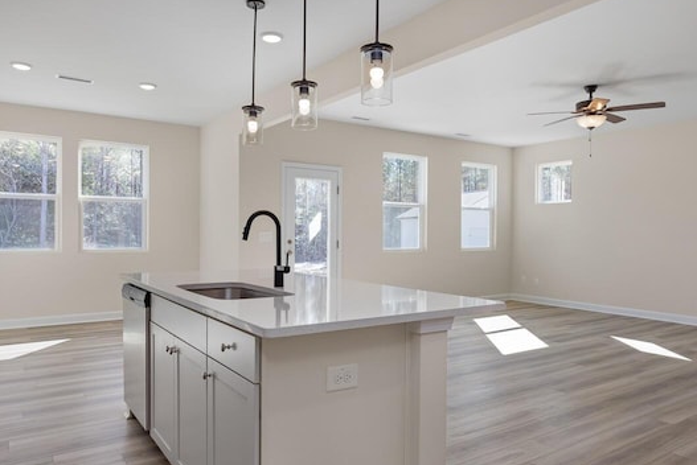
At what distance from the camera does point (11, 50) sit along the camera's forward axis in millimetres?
4102

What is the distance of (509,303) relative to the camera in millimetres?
8320

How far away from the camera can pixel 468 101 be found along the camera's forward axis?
18.8 feet

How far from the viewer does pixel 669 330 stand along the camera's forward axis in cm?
610

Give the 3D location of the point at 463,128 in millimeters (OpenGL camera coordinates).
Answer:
(1657, 1493, -7275)

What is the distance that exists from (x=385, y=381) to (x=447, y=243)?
6424 millimetres

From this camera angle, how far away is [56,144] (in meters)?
6.02

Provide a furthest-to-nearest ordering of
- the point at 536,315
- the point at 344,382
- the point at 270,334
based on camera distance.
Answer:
the point at 536,315, the point at 344,382, the point at 270,334

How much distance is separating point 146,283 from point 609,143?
276 inches

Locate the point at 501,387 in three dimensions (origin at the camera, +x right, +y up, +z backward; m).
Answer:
(1.15, -1.17, -3.76)

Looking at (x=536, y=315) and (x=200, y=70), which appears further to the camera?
(x=536, y=315)

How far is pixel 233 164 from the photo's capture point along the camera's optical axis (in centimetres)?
608

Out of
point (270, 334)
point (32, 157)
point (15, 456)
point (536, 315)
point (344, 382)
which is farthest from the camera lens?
point (536, 315)

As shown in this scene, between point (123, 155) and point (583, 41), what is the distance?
5.41 metres

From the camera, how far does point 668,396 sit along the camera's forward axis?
3607 millimetres

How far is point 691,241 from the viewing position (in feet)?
21.6

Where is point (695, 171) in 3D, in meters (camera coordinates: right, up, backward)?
(4.45, 0.79, -6.54)

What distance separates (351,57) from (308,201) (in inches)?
108

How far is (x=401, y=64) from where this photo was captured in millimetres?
3664

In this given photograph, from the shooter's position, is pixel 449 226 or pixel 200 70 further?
pixel 449 226

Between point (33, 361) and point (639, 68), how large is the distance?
5953 millimetres

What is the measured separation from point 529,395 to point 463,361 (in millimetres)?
946

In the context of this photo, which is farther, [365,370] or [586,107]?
[586,107]
